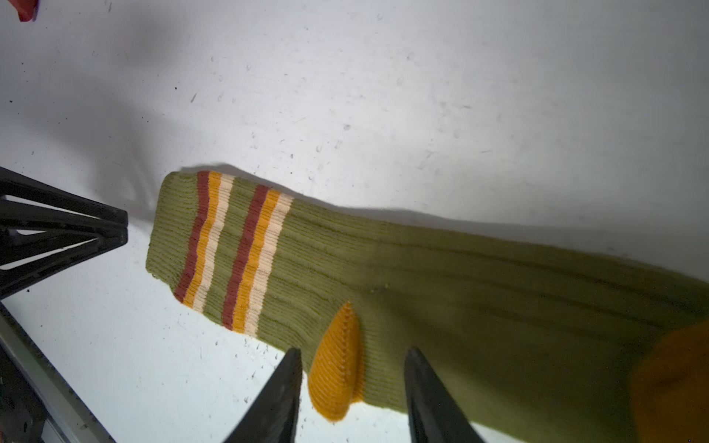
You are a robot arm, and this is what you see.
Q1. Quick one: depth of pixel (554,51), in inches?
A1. 4.4in, roughly.

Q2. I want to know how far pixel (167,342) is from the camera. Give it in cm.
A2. Approximately 19.4cm.

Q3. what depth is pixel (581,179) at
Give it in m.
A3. The depth is 0.108m.

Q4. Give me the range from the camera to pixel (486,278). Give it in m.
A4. The camera is 0.114m from pixel (486,278).

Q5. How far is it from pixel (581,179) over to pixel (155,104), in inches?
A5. roughly 11.5in

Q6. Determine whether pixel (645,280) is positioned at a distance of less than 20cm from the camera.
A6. Yes

